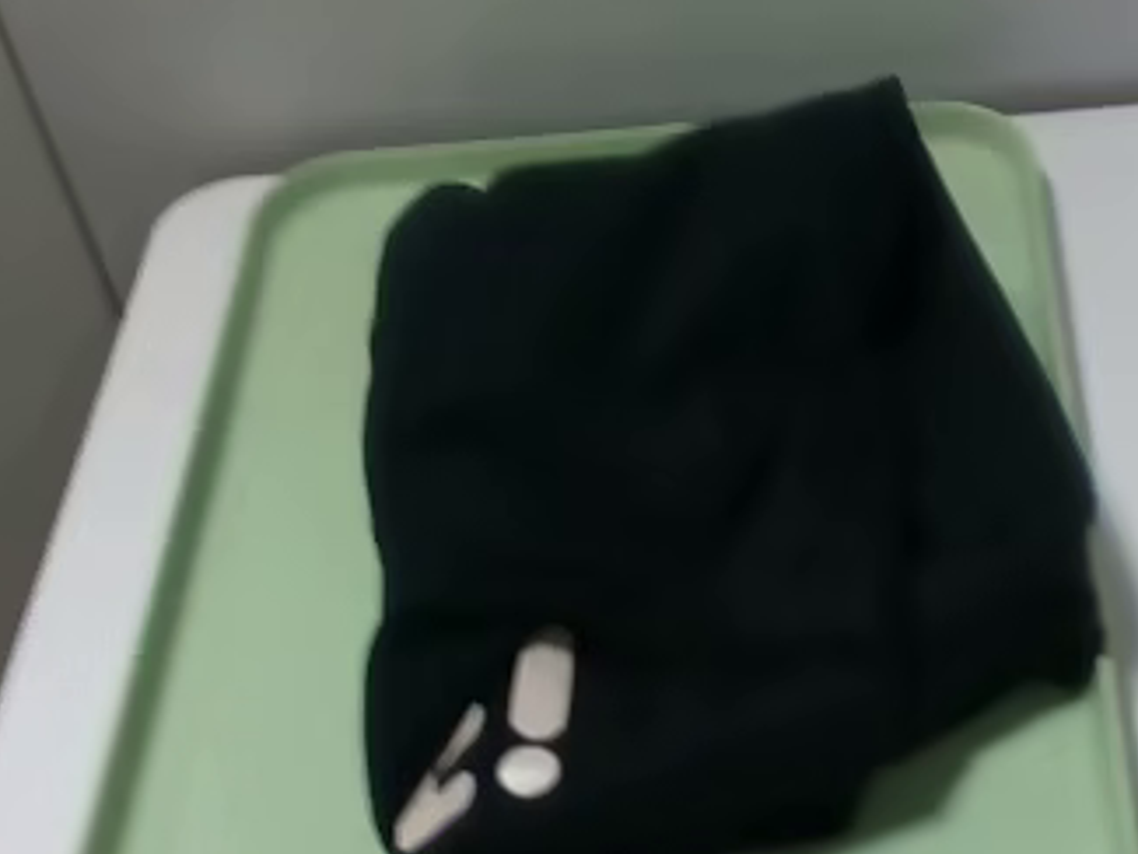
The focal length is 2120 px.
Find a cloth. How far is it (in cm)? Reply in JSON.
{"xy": [723, 432], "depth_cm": 56.7}
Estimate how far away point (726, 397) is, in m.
0.574
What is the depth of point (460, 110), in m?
0.766
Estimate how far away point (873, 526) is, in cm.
54.0
